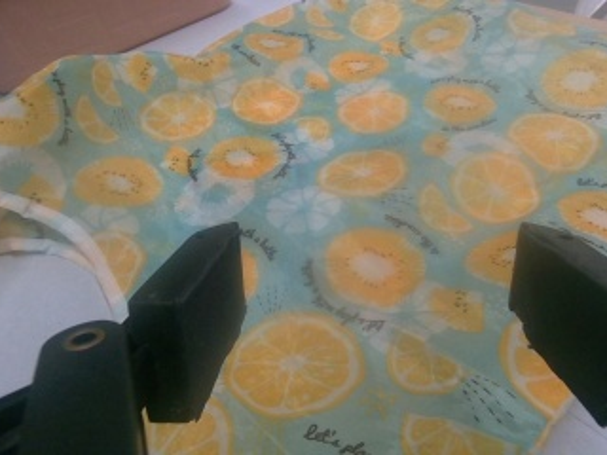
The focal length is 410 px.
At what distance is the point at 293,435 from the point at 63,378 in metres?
0.104

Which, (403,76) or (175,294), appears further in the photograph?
(403,76)

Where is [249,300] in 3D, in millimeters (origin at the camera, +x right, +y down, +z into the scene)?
(-25, 34, 195)

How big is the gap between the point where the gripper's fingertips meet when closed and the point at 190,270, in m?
0.051

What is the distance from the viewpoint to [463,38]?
1.038 feet

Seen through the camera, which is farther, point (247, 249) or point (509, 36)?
point (509, 36)

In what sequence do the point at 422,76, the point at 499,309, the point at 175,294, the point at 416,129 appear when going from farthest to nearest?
the point at 422,76 → the point at 416,129 → the point at 499,309 → the point at 175,294

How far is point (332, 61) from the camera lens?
333 mm

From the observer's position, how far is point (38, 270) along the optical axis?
226 millimetres

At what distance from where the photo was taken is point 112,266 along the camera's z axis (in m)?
0.216

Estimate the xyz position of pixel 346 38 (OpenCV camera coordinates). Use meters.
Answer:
(0.037, -0.163, 0.354)

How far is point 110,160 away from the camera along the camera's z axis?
10.58 inches

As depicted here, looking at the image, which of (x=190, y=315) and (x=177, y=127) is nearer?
(x=190, y=315)

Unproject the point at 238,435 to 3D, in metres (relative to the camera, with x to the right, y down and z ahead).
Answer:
(-0.022, 0.071, 0.144)

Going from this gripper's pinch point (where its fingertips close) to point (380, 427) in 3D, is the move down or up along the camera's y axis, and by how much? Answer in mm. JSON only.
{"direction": "down", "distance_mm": 65}

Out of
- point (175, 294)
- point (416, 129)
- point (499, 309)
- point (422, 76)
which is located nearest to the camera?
point (175, 294)

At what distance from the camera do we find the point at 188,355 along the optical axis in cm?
7.2

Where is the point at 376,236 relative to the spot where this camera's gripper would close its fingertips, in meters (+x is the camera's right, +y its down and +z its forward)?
(0.019, -0.002, 0.099)

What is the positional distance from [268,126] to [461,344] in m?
0.192

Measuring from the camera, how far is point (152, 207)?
24.3cm

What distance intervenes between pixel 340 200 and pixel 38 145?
0.177 meters

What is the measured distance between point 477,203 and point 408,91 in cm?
11.6

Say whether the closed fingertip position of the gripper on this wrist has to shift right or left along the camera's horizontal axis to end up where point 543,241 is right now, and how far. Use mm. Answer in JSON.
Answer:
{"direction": "right", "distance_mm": 32}

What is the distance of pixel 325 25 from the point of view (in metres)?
0.368

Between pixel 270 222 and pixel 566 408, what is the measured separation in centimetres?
15.7

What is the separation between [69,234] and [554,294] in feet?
0.758

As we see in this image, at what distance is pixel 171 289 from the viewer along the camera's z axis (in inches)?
2.89
